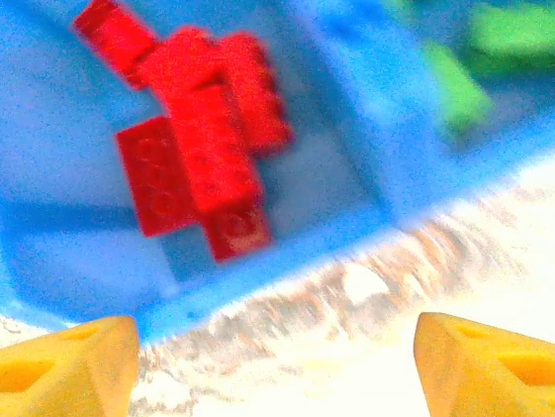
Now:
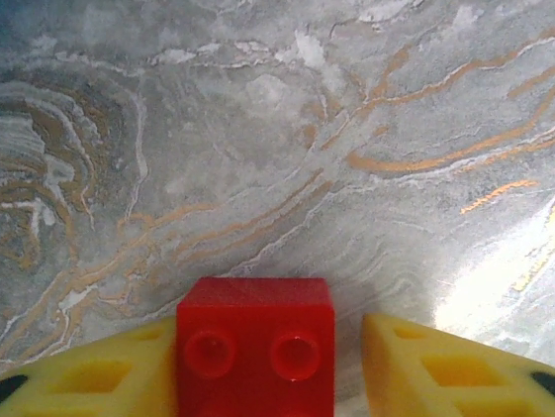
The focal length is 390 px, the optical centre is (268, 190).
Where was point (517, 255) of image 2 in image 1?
out of view
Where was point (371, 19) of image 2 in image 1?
out of view
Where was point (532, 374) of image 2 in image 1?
on the gripper
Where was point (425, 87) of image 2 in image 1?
out of view
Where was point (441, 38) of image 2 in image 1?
out of view
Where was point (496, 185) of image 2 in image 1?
out of view
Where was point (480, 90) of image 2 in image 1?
out of view
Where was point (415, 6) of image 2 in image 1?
out of view
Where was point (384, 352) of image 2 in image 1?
on the gripper
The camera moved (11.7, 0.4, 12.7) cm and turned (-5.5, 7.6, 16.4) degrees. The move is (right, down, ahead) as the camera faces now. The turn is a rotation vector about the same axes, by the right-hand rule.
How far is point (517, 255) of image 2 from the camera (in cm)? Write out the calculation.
Match in image 1: out of view, so can't triangulate
Depth by eye ≈ 9.1 cm
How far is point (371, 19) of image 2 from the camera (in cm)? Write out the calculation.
Match in image 1: out of view, so can't triangulate
Depth by eye ≈ 9.0 cm
